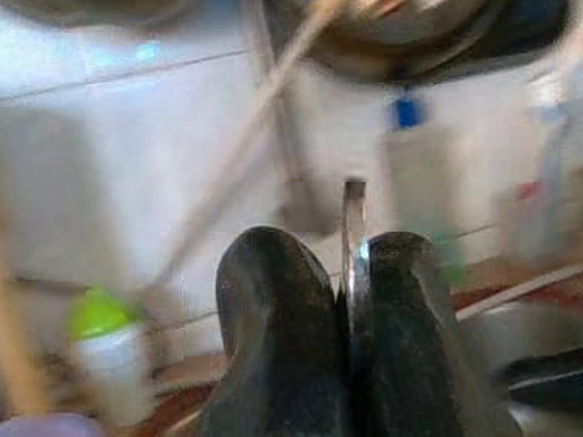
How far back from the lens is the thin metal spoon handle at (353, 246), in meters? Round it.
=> Around 0.09 m.
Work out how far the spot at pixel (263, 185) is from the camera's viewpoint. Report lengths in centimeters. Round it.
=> Around 62 cm.
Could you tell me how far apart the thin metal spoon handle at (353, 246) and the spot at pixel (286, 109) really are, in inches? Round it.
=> Around 20 in.
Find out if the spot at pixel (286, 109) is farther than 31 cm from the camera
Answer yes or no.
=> Yes.
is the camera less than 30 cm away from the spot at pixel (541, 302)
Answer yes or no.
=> No.
